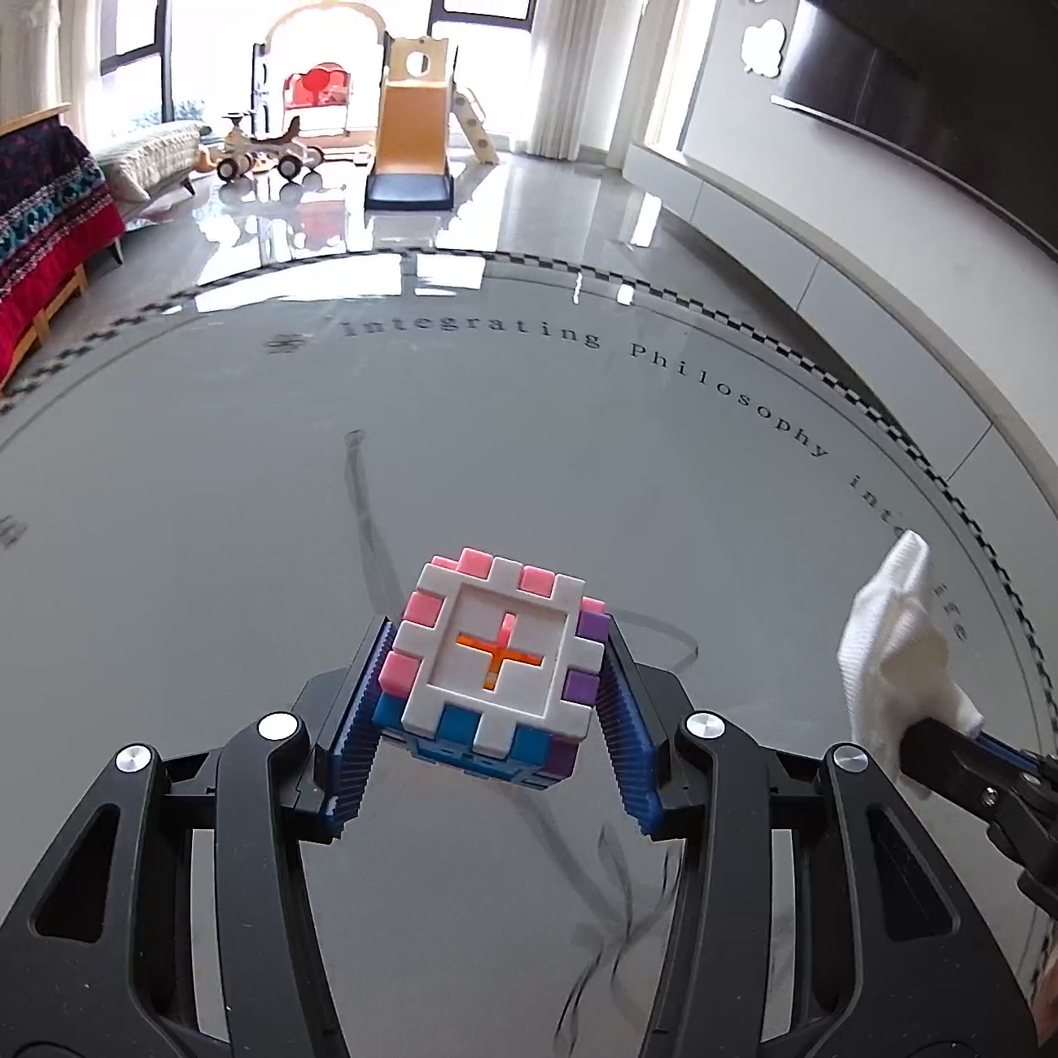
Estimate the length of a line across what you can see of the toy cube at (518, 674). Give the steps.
Physical span ≈ 3.5 cm
Edges: (395, 639), (595, 696)
Apparent span = √((595 - 395)² + (696 - 639)²) = 208 px
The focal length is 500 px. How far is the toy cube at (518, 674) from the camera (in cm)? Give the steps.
Distance from the camera = focal length · physical span / apparent span = 500 · 3.5 / 208 = 8.4 cm
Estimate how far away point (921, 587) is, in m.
0.092
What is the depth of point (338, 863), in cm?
11.7
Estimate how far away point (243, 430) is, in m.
0.218
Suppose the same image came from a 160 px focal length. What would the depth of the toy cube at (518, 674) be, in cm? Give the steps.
Distance from the camera = focal length · physical span / apparent span = 160 · 3.5 / 208 = 2.7 cm
